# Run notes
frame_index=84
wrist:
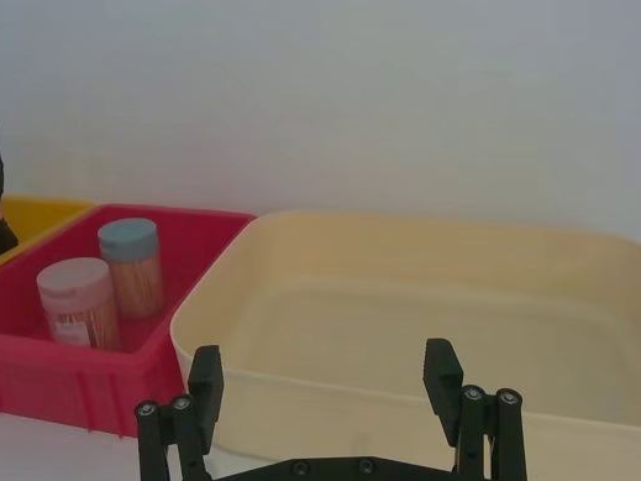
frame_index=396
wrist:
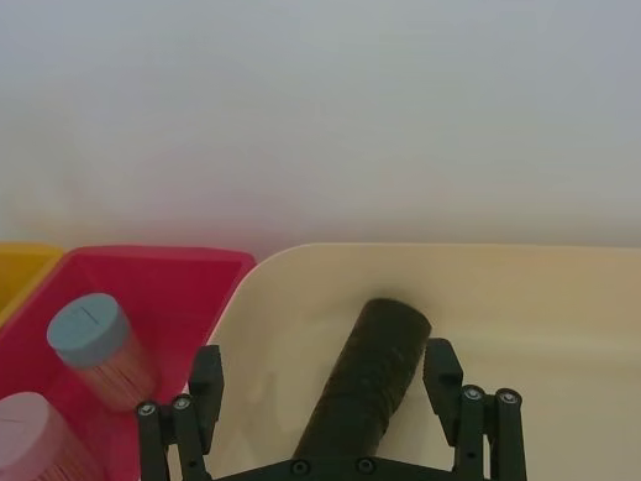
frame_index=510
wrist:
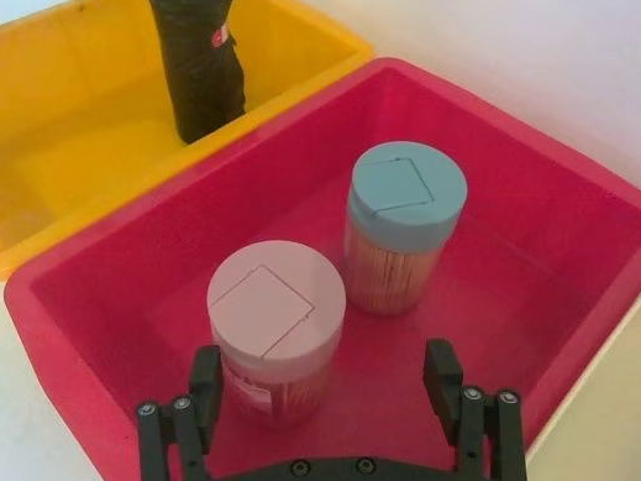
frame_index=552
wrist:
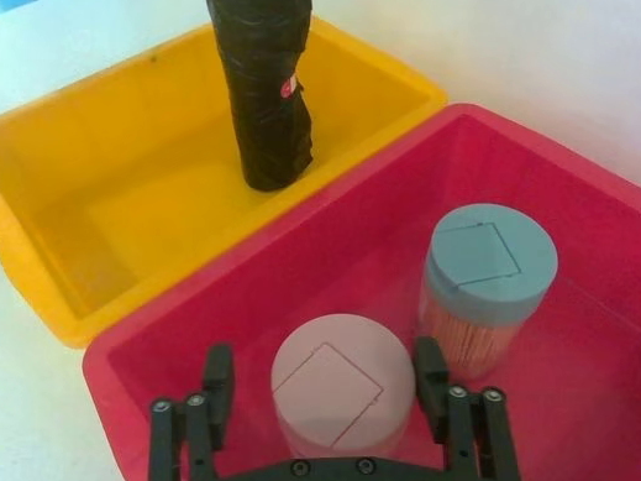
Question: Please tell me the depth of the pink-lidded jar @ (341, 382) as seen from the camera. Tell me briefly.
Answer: Roughly 163 millimeters from the viewpoint.

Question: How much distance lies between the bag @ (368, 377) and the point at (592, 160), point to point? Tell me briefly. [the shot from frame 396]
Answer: Roughly 195 millimeters.

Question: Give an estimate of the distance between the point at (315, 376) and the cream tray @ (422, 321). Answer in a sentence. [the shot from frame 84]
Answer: I get 120 millimeters.

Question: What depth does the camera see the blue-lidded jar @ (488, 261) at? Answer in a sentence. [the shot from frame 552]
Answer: Its depth is about 194 millimeters.

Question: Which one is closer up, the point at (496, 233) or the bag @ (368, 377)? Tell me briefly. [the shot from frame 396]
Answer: The bag @ (368, 377), it seems.

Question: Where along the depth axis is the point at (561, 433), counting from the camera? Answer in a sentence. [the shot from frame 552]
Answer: I'd say 232 millimeters.

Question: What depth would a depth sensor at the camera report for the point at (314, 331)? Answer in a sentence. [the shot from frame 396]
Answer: It's 378 millimeters away.

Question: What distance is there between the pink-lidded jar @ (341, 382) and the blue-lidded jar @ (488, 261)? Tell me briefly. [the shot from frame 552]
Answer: Straight line: 77 millimeters.

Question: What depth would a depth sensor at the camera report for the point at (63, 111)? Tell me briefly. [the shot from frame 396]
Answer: Maybe 400 millimeters.

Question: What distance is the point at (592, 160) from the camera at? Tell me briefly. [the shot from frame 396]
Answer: About 309 millimeters from the camera.

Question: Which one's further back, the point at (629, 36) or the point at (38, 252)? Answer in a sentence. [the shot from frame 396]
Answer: I'd go with the point at (38, 252).

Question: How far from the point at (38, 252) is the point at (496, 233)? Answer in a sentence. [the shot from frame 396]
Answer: My estimate is 392 millimeters.

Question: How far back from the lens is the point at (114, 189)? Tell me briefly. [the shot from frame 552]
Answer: 335 millimeters, roughly.

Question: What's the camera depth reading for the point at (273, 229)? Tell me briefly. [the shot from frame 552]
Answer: Somewhere near 226 millimeters.

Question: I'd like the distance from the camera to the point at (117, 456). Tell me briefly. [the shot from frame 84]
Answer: Approximately 304 millimeters.

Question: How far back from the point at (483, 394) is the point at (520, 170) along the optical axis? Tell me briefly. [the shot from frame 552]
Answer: About 122 millimeters further away.

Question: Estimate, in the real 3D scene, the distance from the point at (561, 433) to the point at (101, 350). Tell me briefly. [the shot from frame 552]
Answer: roughly 211 millimeters

